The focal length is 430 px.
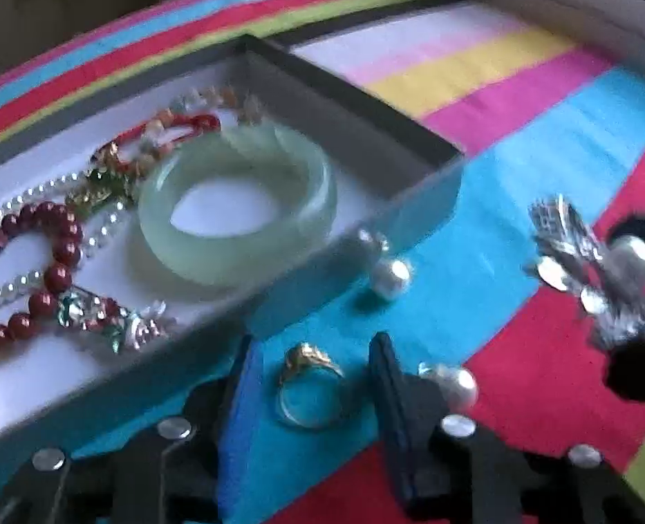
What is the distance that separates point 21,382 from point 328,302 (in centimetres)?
11.8

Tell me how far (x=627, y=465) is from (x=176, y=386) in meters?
0.146

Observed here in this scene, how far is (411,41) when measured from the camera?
11.74 inches

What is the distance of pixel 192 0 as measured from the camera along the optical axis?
426mm

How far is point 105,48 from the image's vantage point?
0.345 m

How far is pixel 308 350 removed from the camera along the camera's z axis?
13.0 centimetres

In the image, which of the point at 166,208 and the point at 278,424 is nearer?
the point at 278,424

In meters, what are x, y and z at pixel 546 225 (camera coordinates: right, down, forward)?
(0.049, -0.008, 0.085)

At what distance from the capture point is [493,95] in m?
0.239

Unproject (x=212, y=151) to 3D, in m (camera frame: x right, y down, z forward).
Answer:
(-0.048, -0.048, 0.177)

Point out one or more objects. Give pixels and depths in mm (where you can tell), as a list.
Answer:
- jewelry box (390,211): 133 mm
- gold ring (310,390)
- dark red bead bracelet (16,273)
- striped desk (559,135): 210 mm
- pale green bangle (238,211)

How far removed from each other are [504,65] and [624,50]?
17.0 centimetres

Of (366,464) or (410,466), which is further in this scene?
(366,464)

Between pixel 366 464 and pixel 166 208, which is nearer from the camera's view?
pixel 366 464

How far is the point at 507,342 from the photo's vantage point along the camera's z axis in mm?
132

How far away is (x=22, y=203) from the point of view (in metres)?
0.182

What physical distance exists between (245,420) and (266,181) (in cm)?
11.4

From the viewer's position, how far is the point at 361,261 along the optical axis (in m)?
0.141
